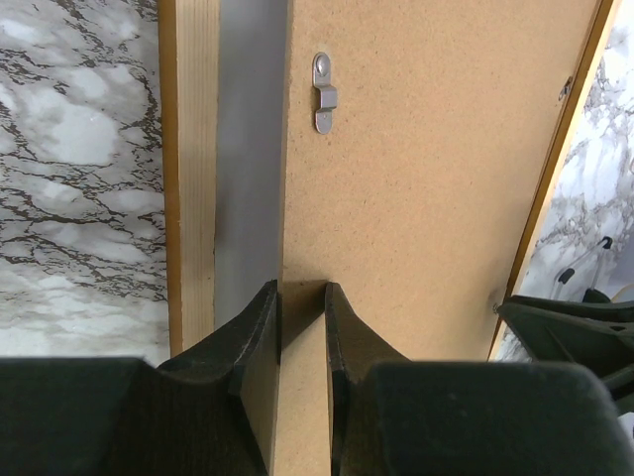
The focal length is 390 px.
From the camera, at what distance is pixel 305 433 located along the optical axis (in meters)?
0.175

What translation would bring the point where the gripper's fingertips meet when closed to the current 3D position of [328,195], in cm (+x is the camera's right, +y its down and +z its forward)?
(1.0, -3.5, -1.4)

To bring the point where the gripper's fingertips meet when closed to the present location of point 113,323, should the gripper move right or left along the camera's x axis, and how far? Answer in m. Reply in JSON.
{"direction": "left", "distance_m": 0.084}

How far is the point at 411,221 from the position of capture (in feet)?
0.606

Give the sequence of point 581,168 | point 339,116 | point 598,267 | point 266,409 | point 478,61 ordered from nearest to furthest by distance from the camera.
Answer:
1. point 266,409
2. point 339,116
3. point 478,61
4. point 581,168
5. point 598,267

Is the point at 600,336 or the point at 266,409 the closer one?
the point at 266,409

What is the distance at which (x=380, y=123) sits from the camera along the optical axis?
145mm

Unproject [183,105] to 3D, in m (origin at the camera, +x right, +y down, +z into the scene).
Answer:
(-0.049, -0.049, 0.139)

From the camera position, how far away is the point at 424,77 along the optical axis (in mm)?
156

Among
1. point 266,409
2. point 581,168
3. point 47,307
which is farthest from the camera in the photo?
point 581,168

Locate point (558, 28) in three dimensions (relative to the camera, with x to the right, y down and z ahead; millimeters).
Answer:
(157, -141, 253)

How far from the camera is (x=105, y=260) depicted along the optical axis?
15.8cm

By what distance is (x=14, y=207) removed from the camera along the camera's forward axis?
13.3 cm

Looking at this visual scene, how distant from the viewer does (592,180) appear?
455 millimetres

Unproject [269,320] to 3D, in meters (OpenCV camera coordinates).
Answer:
(-0.014, 0.021, 0.105)

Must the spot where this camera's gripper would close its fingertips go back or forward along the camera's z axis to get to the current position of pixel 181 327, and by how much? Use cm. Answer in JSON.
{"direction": "forward", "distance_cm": 2.3}

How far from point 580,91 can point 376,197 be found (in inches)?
10.10

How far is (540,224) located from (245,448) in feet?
1.172

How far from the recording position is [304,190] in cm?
12.7

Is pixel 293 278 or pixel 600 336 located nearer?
pixel 293 278

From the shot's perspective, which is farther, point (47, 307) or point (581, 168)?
point (581, 168)

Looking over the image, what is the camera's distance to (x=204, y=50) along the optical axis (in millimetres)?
137

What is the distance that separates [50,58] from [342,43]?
94mm

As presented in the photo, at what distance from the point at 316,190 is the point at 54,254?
103mm

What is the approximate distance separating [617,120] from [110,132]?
513mm

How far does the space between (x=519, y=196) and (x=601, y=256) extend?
0.403m

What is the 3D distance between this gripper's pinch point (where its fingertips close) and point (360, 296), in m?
0.034
